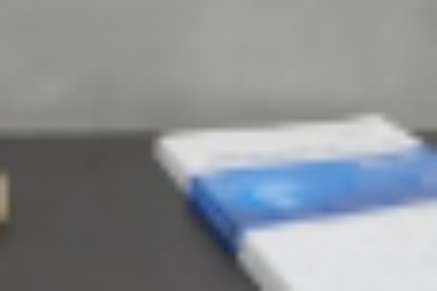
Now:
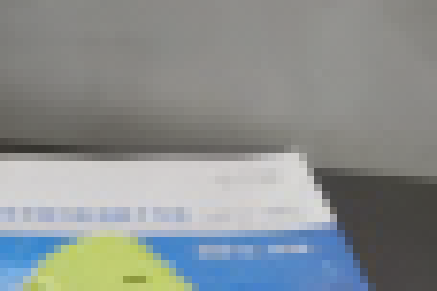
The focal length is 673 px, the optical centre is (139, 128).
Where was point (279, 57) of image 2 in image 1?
[358, 52]
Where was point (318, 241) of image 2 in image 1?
[420, 153]
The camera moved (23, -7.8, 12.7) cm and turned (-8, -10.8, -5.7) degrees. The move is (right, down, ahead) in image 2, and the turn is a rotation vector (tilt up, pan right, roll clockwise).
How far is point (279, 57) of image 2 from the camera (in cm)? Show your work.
Same point in image 1: (358, 52)
Lens distortion: too large to triangulate
Depth by eye ≈ 39.7 cm
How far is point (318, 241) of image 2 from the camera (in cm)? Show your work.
Same point in image 1: (420, 153)
Lens distortion: too large to triangulate
Depth by eye ≈ 33.4 cm
